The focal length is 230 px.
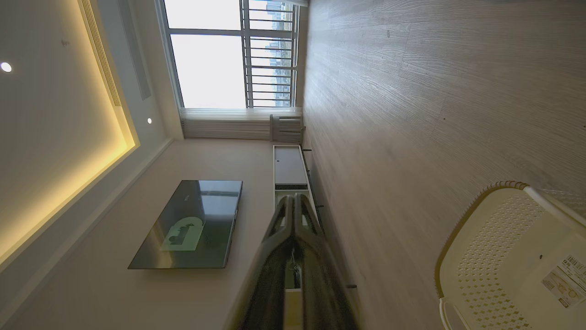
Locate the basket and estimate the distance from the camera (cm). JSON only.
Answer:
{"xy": [463, 256], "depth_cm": 41.4}

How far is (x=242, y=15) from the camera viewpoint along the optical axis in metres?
3.269

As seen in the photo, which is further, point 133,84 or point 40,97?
point 133,84

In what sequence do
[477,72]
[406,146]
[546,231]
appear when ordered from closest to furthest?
[546,231] → [477,72] → [406,146]

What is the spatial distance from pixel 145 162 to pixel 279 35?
276.3 centimetres

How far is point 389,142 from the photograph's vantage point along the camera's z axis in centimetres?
97.3

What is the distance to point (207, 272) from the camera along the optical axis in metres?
1.765

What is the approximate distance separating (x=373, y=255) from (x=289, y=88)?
3208 mm

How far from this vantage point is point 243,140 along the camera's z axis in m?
3.771

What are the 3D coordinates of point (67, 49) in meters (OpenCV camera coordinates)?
(-2.455, -1.251, 2.354)

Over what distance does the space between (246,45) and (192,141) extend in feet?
5.774

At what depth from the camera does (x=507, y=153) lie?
466 millimetres

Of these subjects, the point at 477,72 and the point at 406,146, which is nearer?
the point at 477,72

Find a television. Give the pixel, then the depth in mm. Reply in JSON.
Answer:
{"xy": [192, 224], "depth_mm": 2084}

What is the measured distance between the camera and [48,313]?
148.6 centimetres

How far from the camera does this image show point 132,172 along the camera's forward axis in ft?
9.881

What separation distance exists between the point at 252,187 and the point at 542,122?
2498 millimetres

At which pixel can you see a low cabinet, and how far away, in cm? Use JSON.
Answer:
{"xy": [289, 167], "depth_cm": 240.3}

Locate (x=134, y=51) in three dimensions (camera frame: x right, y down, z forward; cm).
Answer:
(-217.2, -155.1, 305.3)

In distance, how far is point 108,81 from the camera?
275.1 cm
